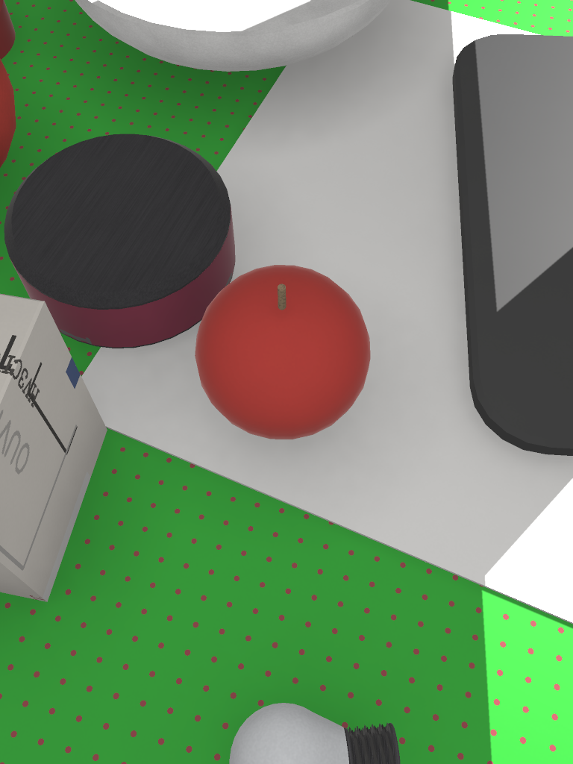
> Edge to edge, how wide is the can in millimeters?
83
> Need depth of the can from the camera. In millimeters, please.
278
